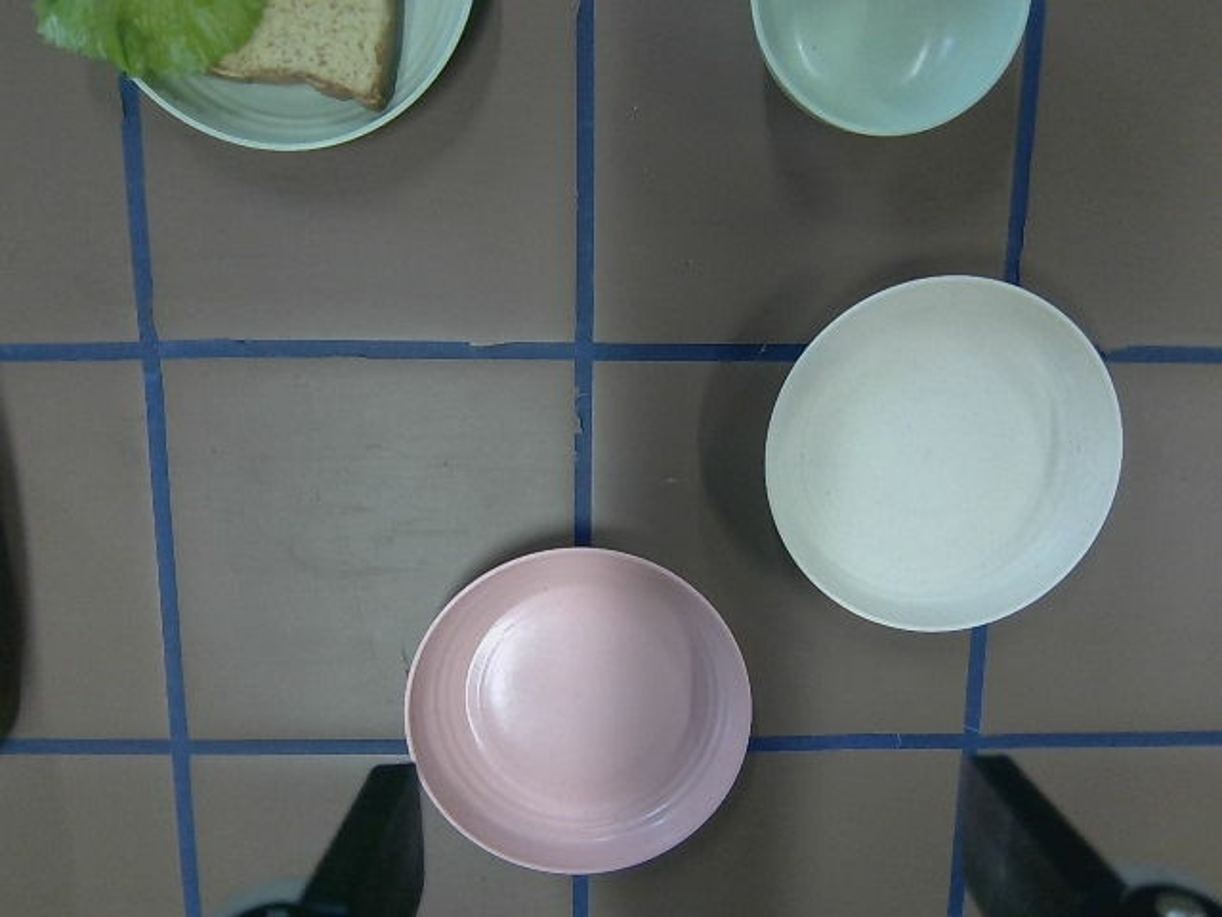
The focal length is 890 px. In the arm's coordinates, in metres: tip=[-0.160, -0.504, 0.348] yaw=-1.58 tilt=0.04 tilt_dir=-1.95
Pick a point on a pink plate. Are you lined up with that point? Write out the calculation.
Pink plate: pixel (581, 707)
Going straight down, the gripper lands at: (619, 482)
Error right in the image ~ -0.026 m
Error up in the image ~ -0.138 m
Image right, in the arm's axes = (cos(yaw), sin(yaw)) = (cos(-1.58), sin(-1.58)) = (-0.009, -1.000)
Image up, in the arm's axes = (-sin(yaw), cos(yaw)) = (1.000, -0.009)
Move = error right * image right + error up * image up = -0.026 * (-0.009, -1.000) + (-0.138) * (1.000, -0.009) = (-0.138, 0.027) m
New position = tip + move = (-0.160, -0.504) + (-0.138, 0.027) = (-0.298, -0.477) m
Length of the move = sqrt((-0.138)**2 + 0.027**2) = 0.141 m
Lined up (within 0.02 m)? 0.141 >= 0.02, so no
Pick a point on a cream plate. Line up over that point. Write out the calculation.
Cream plate: pixel (942, 449)
Going straight down, the gripper lands at: (619, 482)
Error right in the image ~ 0.188 m
Error up in the image ~ 0.016 m
Image right, in the arm's axes = (cos(yaw), sin(yaw)) = (cos(-1.58), sin(-1.58)) = (-0.009, -1.000)
Image up, in the arm's axes = (-sin(yaw), cos(yaw)) = (1.000, -0.009)
Move = error right * image right + error up * image up = 0.188 * (-0.009, -1.000) + 0.016 * (1.000, -0.009) = (0.014, -0.188) m
New position = tip + move = (-0.160, -0.504) + (0.014, -0.188) = (-0.146, -0.692) m
Length of the move = sqrt(0.014**2 + (-0.188)**2) = 0.189 m
Lined up to begin with (within 0.02 m)? 0.189 >= 0.02, so no
